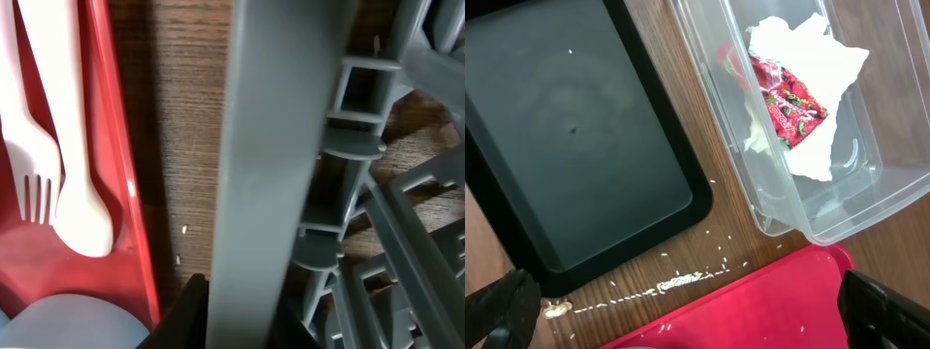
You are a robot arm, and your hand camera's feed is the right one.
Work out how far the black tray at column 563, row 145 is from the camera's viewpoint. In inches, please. 12.0
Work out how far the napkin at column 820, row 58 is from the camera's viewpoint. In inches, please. 13.4
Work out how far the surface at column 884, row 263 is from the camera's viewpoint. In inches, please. 16.8
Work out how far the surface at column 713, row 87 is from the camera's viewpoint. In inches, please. 13.6
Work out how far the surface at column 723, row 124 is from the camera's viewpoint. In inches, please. 13.8
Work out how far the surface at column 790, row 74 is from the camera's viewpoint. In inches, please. 12.9
